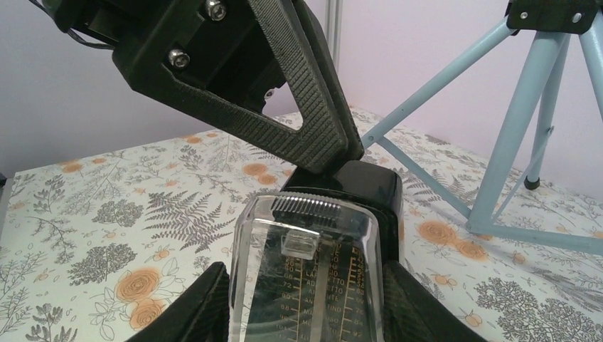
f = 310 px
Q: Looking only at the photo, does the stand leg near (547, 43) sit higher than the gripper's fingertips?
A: Yes.
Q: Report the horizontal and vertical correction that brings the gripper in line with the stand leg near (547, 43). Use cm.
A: Approximately 17.6 centimeters to the right and 6.3 centimeters up.
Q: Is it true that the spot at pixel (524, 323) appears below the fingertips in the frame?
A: Yes.
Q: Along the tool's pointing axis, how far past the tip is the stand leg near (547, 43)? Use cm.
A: Around 17.9 centimeters to go.
